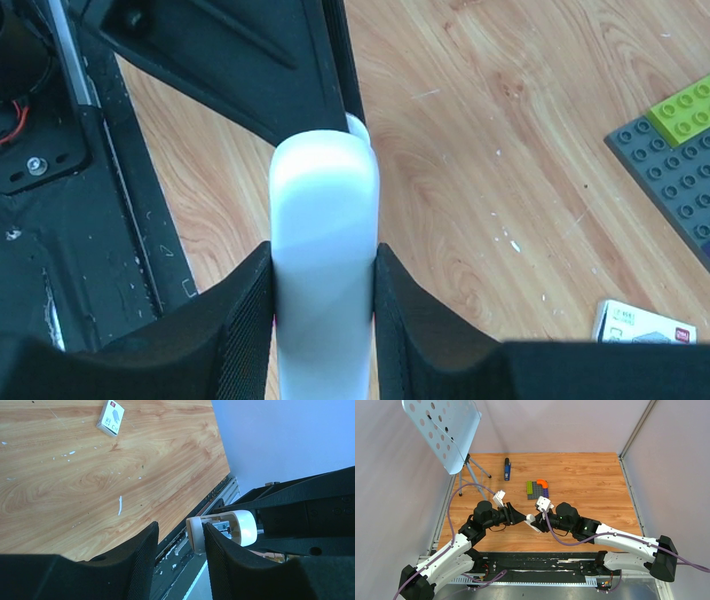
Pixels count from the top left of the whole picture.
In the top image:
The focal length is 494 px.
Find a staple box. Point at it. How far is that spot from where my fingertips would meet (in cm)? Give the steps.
Where the fingertips would meet: pixel (326, 254), depth ≈ 14.9 cm
Staple box: pixel (644, 321), depth ≈ 30.4 cm
Forward = object depth - fingertip depth = 30.4 - 14.9 = 15.5 cm
Right of the fingertips ≈ 19.2 cm
Down from the fingertips ≈ 6.3 cm
Distance = √(forward² + right² + down²) = √(15.5² + 19.2² + 6.3²) = 25.5 cm
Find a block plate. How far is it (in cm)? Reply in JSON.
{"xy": [706, 175], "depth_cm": 33.8}
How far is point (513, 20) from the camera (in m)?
0.400
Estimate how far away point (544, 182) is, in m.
0.353
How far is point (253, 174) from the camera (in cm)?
36.4
